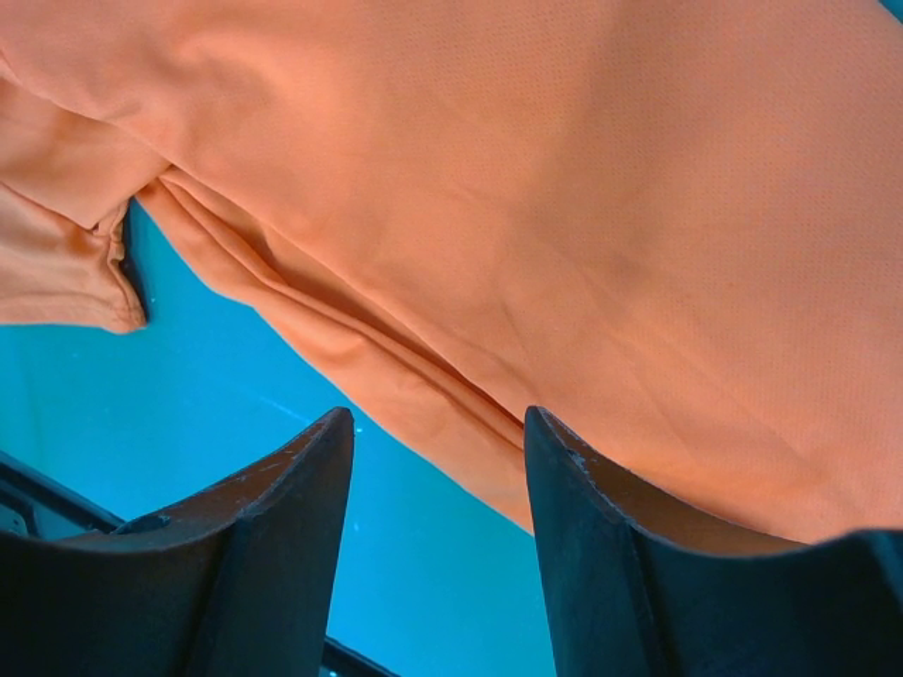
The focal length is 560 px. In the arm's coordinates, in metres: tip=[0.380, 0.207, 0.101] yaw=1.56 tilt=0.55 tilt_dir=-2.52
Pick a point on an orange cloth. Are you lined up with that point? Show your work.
Orange cloth: at (615, 215)
Where the gripper would land: (508, 314)
Error right in the picture ≈ 0.036 m
Error up in the picture ≈ 0.042 m
Picture right, in the arm's axes = (cos(yaw), sin(yaw)) = (cos(1.56), sin(1.56)) = (0.011, 1.000)
Picture up, in the arm's axes = (-sin(yaw), cos(yaw)) = (-1.000, 0.011)
Move = error right × picture right + error up × picture up = 0.036 × (0.011, 1.000) + 0.042 × (-1.000, 0.011) = (-0.042, 0.036) m
New position = tip + move = (0.380, 0.207) + (-0.042, 0.036) = (0.338, 0.243) m
Distance to move = √((-0.042)² + 0.036²) = 0.055 m
Lined up (within 0.02 m)? 0.055 ≥ 0.02, so no
